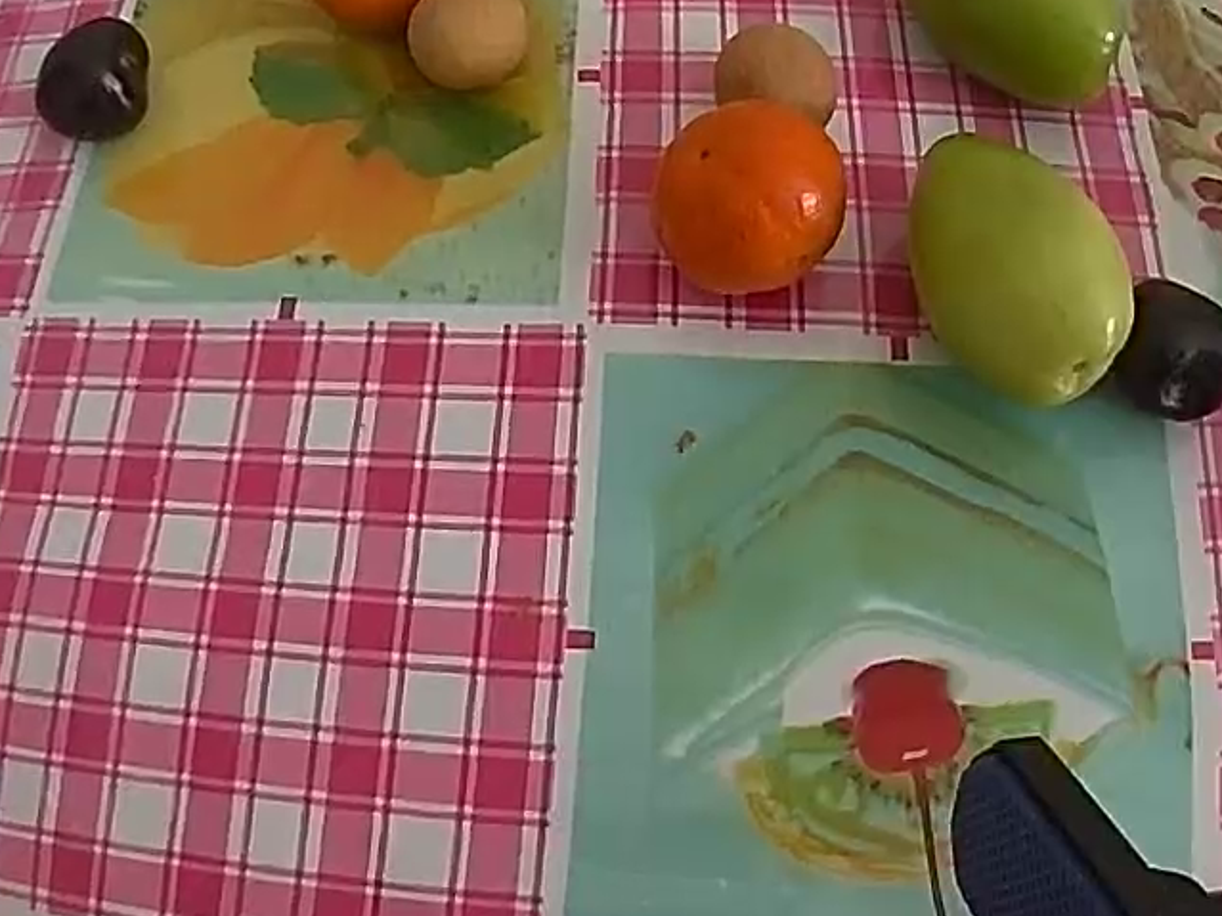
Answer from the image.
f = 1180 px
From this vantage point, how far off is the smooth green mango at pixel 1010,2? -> roughly 211 mm
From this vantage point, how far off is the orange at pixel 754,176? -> roughly 203 mm
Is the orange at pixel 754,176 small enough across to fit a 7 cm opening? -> yes
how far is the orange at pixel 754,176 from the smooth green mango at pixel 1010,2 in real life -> roughly 73 mm
